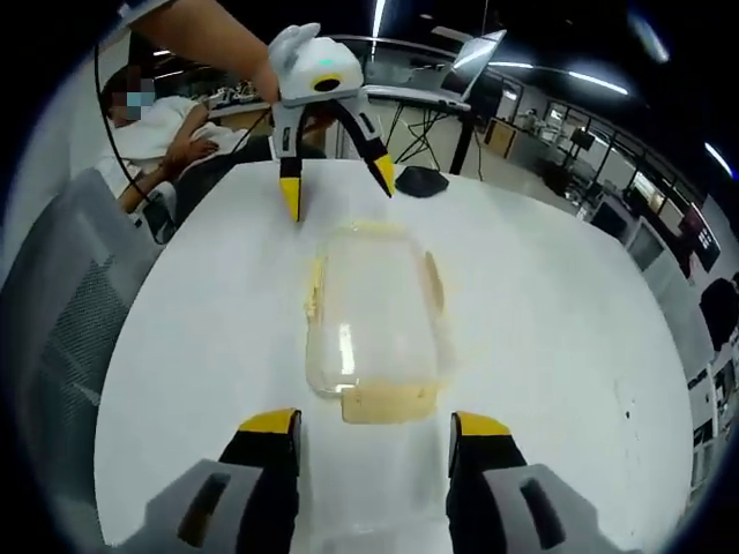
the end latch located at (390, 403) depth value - 15 cm
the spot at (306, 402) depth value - 15 cm
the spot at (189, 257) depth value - 22 cm
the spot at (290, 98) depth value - 16 cm
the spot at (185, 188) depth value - 55 cm
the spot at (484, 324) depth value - 21 cm
